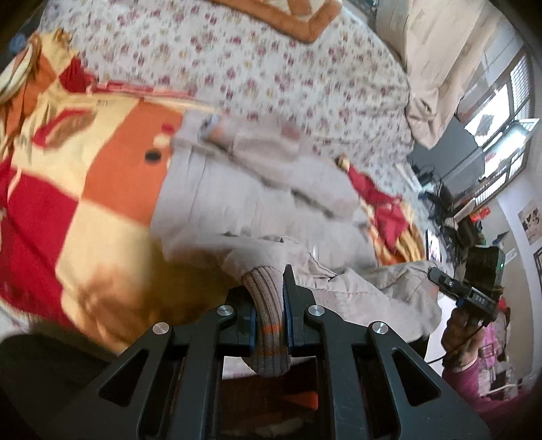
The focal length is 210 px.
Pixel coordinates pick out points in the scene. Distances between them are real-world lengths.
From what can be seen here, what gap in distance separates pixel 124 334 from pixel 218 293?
11.5 centimetres

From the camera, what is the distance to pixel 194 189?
0.863ft

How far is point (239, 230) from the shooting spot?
261 millimetres

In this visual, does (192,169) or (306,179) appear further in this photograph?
(306,179)

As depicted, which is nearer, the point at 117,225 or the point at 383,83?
the point at 117,225

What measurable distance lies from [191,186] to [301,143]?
362 mm

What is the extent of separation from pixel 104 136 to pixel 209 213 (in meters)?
0.228

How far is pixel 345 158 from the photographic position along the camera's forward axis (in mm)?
645

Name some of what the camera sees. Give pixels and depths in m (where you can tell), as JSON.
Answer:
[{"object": "beige zip-up jacket", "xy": [257, 203], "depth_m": 0.293}, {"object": "floral sheet", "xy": [271, 68], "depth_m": 0.469}, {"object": "window", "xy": [501, 148]}]

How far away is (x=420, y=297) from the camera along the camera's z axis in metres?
0.201

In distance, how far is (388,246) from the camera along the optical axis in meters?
0.504

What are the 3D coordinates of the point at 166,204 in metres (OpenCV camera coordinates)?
(-0.125, -0.022, 0.234)

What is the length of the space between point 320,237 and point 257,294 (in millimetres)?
277

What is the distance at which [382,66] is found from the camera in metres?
0.525

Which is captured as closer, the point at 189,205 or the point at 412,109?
the point at 189,205

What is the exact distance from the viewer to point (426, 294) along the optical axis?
202 mm

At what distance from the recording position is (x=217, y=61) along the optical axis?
41.0 cm

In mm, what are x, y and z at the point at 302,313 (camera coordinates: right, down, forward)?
(14, 37, 78)
